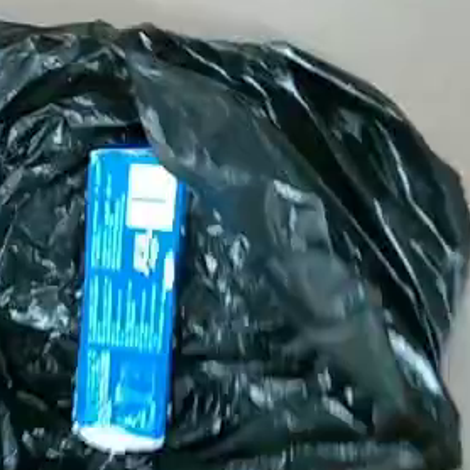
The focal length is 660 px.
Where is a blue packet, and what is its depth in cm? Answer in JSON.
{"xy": [127, 295], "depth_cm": 38.1}
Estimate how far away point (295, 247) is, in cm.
27.2
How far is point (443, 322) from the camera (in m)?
0.37
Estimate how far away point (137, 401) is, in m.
0.40
